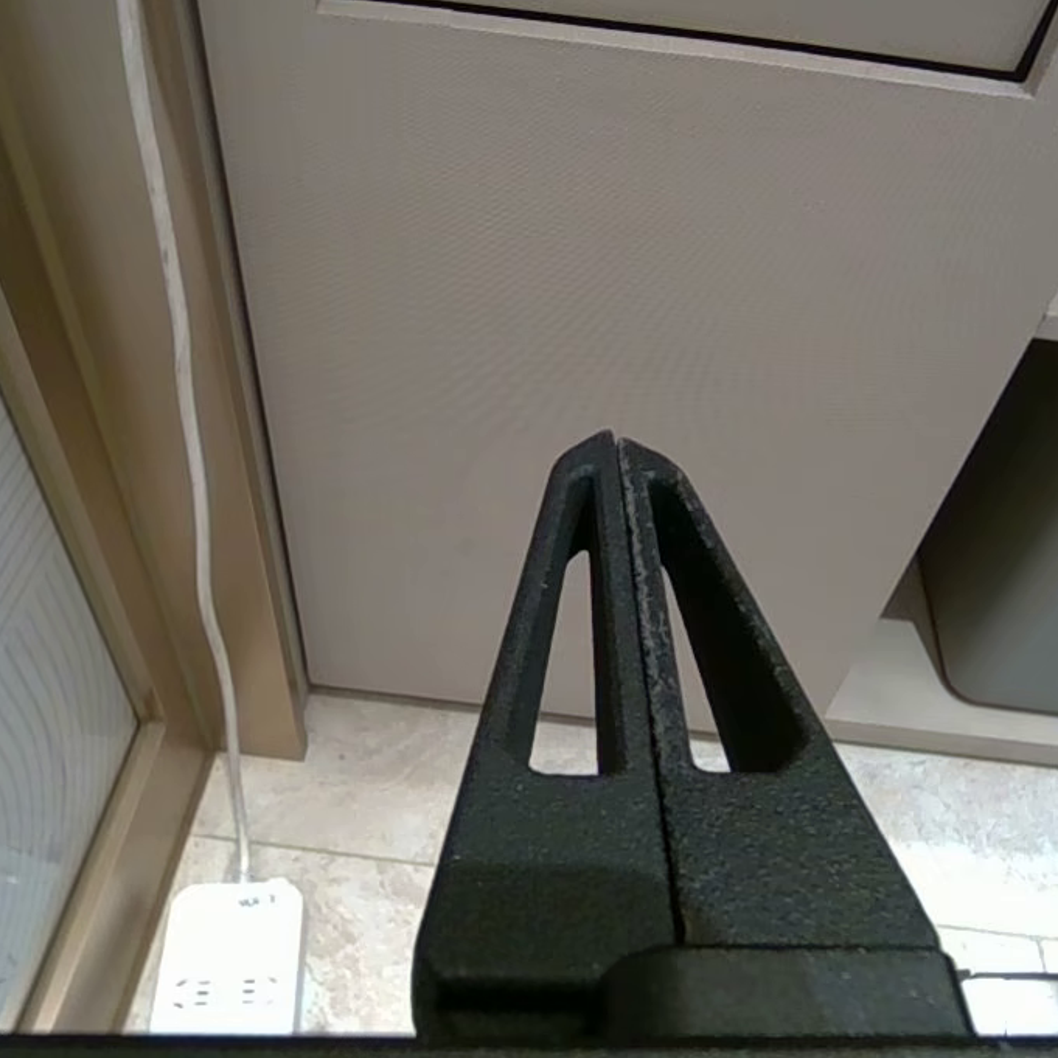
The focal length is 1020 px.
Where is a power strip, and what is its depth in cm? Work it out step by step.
Position in the image: (227, 982)
Opposite edges: (162, 957), (302, 957)
Size in the image = 302 - 162 = 140 px
True size ~ 9.6 cm
Distance = focal length * true size / size in the image = 1020 * 9.6 / 140 = 69.9 cm
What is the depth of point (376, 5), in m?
0.436
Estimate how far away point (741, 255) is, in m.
0.500
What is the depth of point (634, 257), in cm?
50.7
